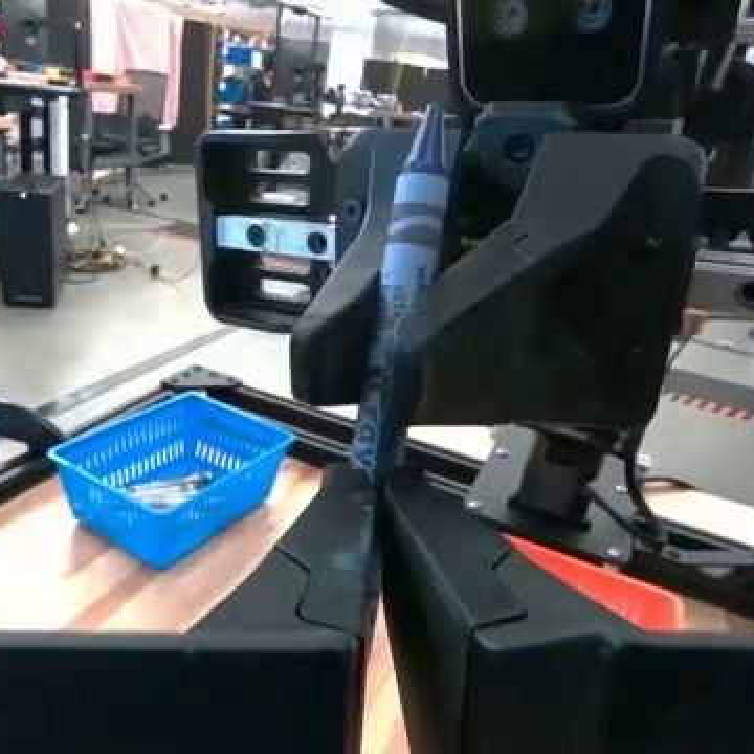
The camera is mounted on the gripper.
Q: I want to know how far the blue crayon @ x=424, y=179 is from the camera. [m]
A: 0.114 m, roughly.
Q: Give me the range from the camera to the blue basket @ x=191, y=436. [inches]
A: Close to 23.1 in.
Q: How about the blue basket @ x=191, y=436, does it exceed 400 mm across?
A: nope
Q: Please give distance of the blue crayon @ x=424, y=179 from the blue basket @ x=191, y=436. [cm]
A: That's roughly 49.6 cm.
